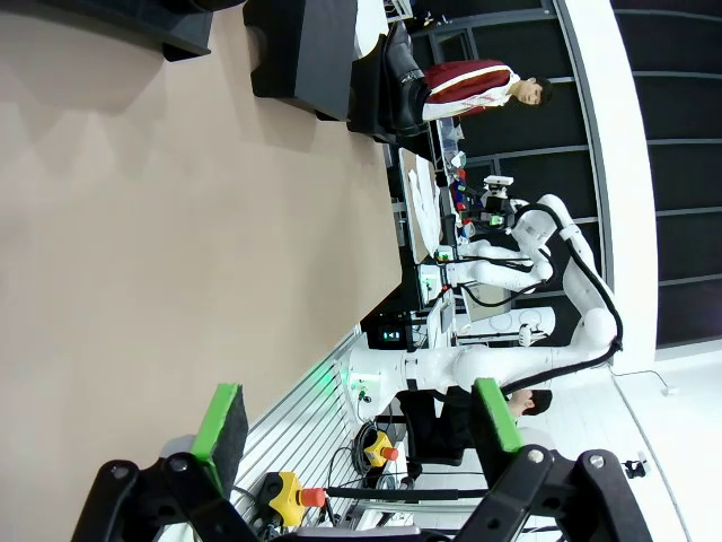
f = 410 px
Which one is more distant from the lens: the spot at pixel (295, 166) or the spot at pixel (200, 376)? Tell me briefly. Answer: The spot at pixel (295, 166) is further.
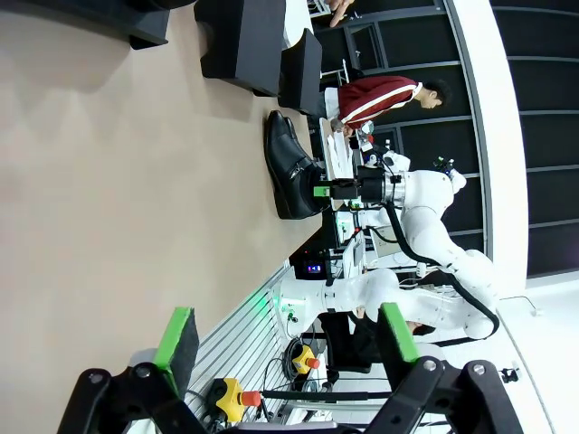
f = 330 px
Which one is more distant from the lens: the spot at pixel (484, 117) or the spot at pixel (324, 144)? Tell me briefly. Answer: The spot at pixel (484, 117) is further.
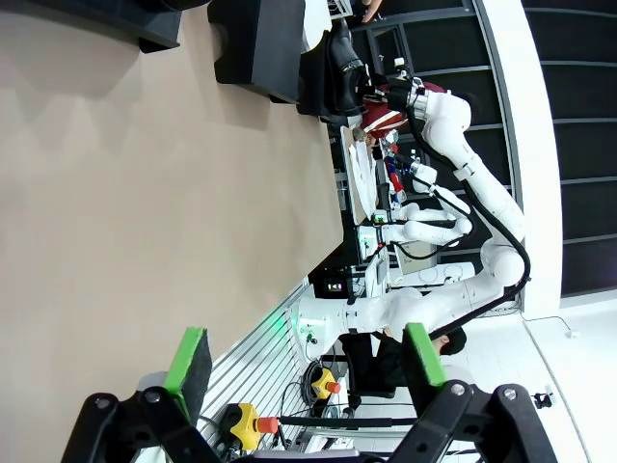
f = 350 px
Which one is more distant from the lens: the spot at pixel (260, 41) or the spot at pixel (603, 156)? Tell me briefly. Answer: The spot at pixel (603, 156) is further.
